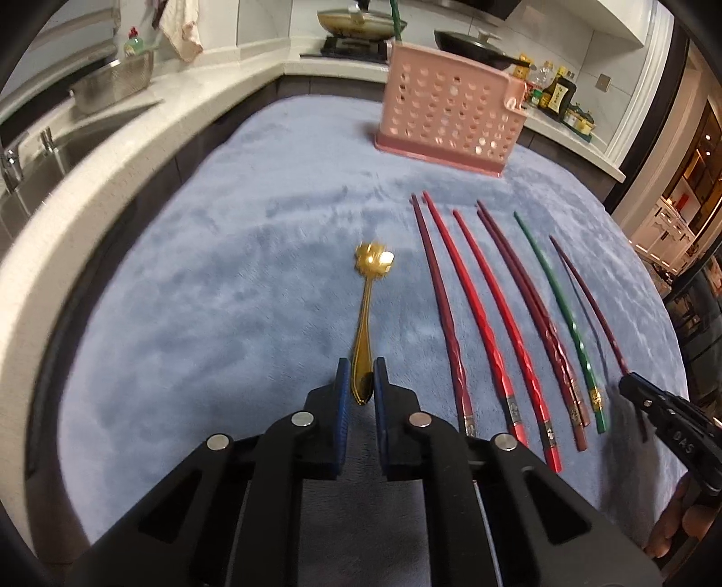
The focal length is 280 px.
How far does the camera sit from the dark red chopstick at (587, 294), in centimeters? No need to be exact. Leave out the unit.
21
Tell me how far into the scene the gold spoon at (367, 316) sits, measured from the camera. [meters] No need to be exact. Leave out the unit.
0.17
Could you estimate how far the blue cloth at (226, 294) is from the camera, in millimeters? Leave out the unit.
161
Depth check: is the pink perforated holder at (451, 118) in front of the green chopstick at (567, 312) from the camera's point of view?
nope
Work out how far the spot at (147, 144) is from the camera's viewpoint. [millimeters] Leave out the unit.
197
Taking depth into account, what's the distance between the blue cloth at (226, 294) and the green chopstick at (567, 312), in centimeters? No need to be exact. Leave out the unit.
27
